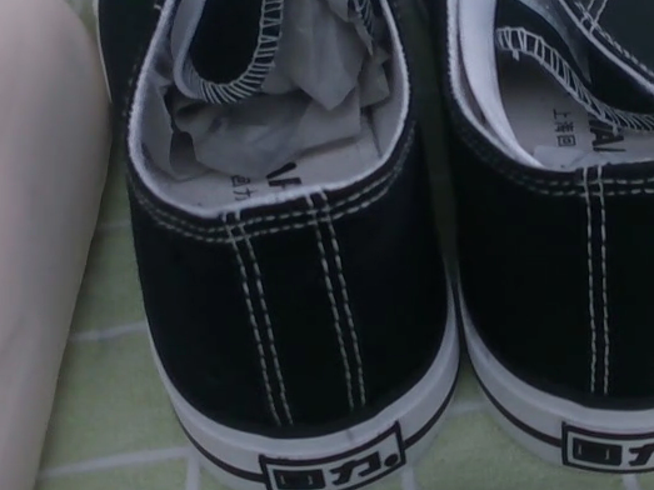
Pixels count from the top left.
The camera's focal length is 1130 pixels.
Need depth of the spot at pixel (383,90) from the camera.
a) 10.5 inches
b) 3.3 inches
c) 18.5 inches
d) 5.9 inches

a)

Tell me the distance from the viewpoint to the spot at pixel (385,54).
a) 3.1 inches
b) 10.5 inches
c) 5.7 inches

b)

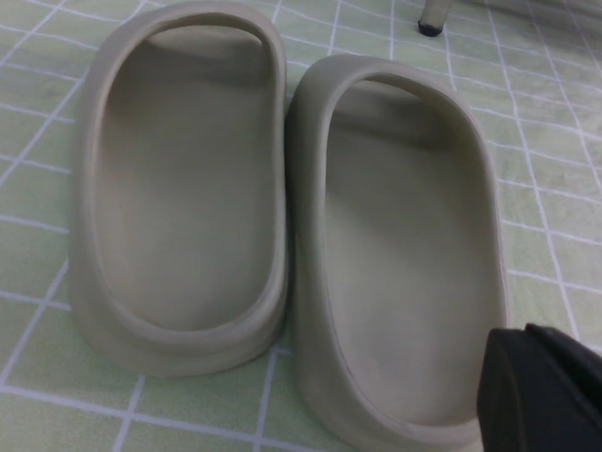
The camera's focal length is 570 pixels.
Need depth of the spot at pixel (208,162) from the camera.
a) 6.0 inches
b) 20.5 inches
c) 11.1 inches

c)

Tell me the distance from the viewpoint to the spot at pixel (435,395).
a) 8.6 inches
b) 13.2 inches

a)

